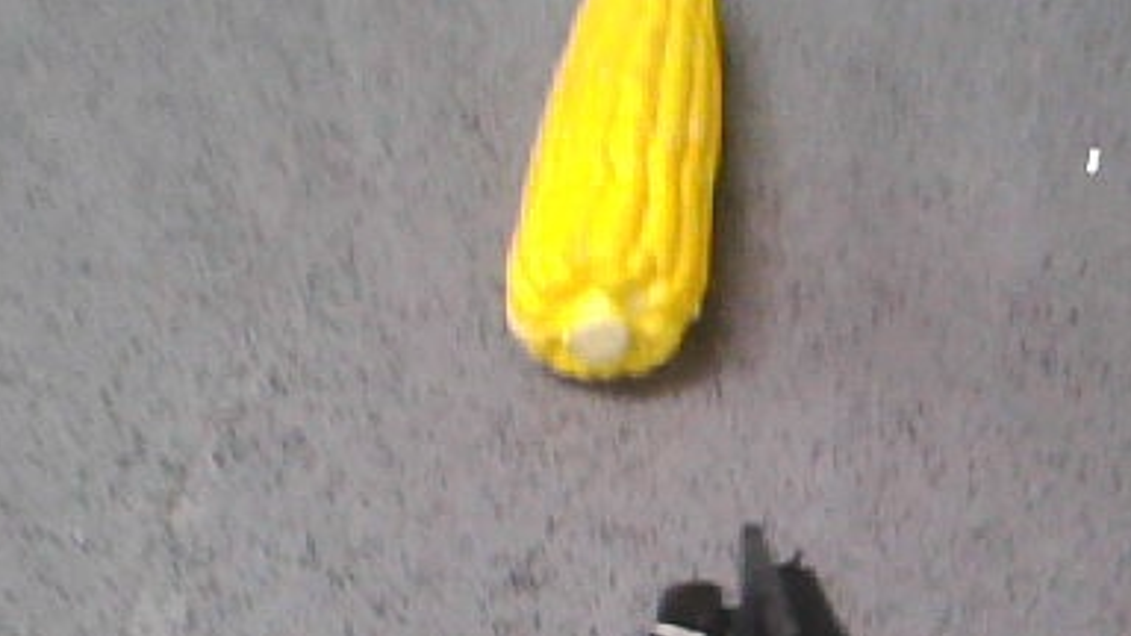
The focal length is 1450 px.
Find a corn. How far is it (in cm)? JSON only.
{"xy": [608, 254], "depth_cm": 33.1}
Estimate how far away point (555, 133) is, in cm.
36.7
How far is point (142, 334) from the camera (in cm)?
37.5
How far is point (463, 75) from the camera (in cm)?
44.9
